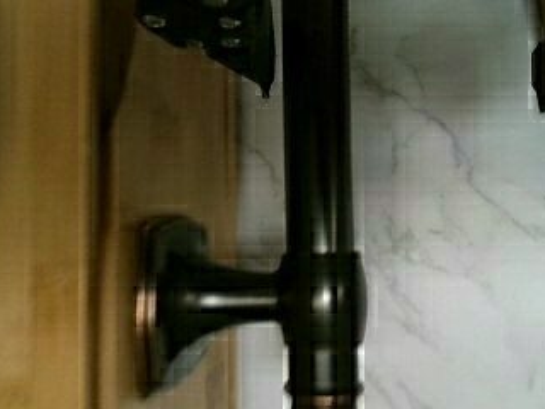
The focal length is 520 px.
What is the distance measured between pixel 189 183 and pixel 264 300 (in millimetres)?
55

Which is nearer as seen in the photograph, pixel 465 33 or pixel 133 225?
pixel 133 225

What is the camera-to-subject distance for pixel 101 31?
0.437 feet

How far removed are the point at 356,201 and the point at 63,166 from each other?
14.8 cm

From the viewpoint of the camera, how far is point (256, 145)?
258 millimetres

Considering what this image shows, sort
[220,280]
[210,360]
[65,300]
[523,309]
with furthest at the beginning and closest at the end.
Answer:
[523,309] → [210,360] → [220,280] → [65,300]

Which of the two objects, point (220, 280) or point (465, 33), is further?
point (465, 33)

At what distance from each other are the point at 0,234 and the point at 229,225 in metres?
0.115

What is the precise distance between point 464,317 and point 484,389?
3.2 cm

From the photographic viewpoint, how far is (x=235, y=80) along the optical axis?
26.2 centimetres

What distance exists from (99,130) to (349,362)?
0.095 meters

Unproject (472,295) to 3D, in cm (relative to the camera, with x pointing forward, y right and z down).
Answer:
(23.2, 8.9, 4.1)

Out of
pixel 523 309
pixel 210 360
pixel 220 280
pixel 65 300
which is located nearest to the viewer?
pixel 65 300

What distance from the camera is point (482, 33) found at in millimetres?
234

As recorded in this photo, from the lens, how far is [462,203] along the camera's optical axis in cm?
23.5

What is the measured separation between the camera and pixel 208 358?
20.1 cm

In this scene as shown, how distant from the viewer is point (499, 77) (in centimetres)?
23.2

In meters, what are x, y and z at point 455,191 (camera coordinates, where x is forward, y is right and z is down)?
(0.235, 0.083, -0.006)

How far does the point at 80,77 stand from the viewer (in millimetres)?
128

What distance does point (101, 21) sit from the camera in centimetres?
13.3

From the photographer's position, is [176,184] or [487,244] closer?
[176,184]

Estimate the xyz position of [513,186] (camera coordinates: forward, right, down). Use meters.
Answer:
(0.230, 0.107, -0.008)

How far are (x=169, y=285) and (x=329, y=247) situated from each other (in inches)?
1.88
